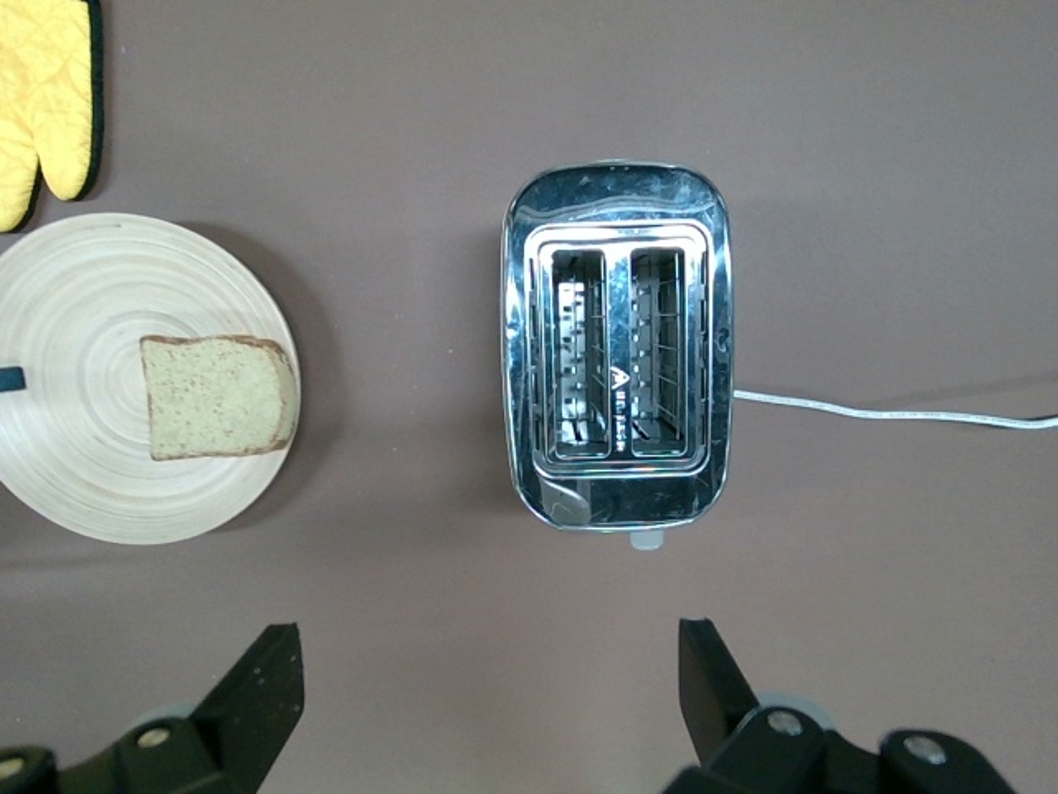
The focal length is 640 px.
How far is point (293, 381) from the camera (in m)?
0.593
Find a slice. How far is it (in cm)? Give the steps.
Pixel: (222, 392)
Endpoints: (147, 397), (298, 397)
Span in pixels = 298 - 147 = 151 px
Real span ≈ 13.8 cm
Distance = focal length × real span / span in pixels = 640 × 13.8 / 151 = 58.5 cm
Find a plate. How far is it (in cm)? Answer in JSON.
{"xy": [93, 282], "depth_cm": 58.8}
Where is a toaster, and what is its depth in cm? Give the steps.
Pixel: (615, 290)
Endpoints: (617, 161), (617, 531)
Span in pixels = 531 - 161 = 370 px
Real span ≈ 25.0 cm
Distance = focal length × real span / span in pixels = 640 × 25.0 / 370 = 43.2 cm
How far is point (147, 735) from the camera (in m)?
0.104
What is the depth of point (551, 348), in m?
0.432
